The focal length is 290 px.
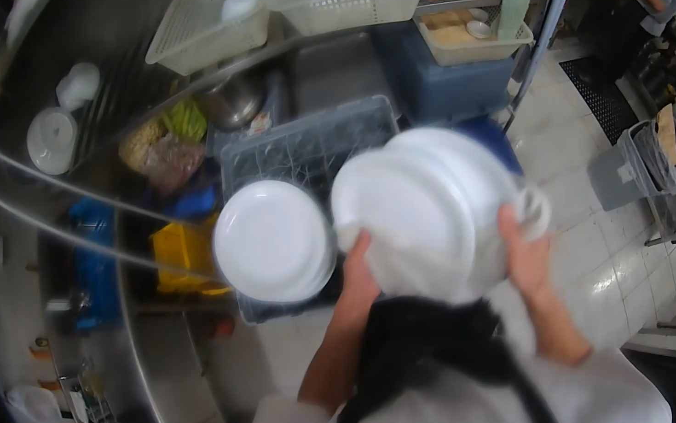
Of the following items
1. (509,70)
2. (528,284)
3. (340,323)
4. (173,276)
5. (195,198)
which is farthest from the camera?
(195,198)

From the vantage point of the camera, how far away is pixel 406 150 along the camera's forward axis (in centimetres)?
34.4

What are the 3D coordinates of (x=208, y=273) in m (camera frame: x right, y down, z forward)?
(-0.504, 0.243, 1.006)

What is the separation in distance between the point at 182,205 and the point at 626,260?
8.158ft

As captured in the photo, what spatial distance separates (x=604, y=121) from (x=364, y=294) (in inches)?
83.19

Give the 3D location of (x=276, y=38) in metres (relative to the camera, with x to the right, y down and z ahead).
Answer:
(-0.147, -0.362, 0.521)

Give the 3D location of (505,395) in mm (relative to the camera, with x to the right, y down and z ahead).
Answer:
(145, 179, 191)

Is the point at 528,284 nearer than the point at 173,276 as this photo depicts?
Yes

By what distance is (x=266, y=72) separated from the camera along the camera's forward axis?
95.6cm

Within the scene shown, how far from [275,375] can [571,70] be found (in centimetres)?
287.5

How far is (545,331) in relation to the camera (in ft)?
0.893

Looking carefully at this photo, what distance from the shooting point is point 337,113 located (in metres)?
0.727

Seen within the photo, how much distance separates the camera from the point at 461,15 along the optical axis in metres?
0.651

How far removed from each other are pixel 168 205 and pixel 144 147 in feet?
0.853

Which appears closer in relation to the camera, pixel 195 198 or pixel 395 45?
pixel 395 45

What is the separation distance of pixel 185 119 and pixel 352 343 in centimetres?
99.2

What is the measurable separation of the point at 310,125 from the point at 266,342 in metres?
1.121

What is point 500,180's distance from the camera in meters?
0.279

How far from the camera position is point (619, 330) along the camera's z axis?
3.170 feet

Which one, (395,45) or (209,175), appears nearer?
(395,45)

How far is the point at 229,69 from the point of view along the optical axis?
0.541 meters

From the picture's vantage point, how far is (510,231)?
27.8 cm

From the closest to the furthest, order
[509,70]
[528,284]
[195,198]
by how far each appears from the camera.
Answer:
[528,284] → [509,70] → [195,198]
